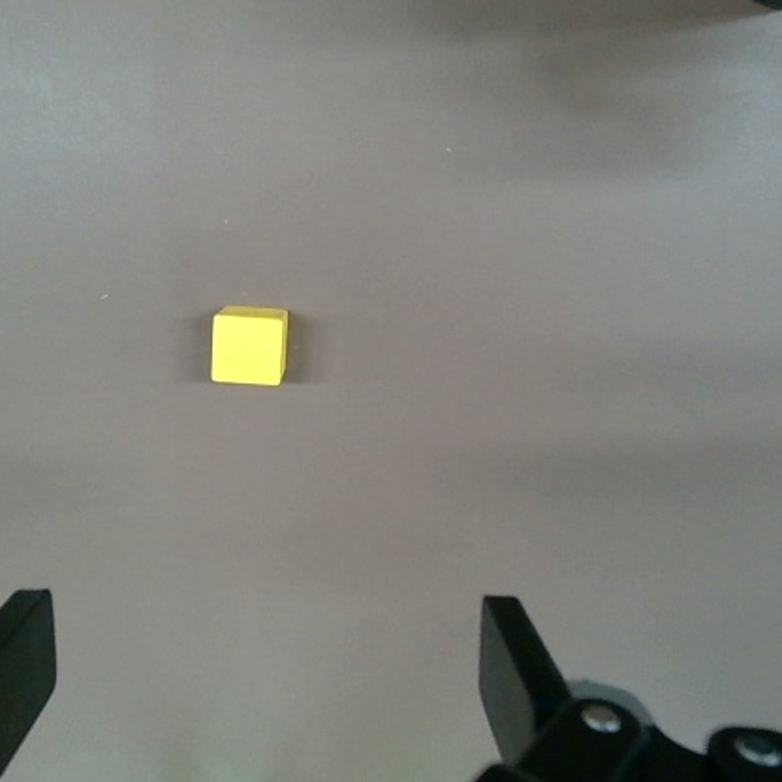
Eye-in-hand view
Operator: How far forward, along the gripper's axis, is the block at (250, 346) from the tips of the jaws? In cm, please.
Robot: 36
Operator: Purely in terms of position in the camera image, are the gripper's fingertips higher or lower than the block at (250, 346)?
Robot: lower
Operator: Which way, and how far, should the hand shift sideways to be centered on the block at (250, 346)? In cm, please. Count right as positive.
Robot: -4
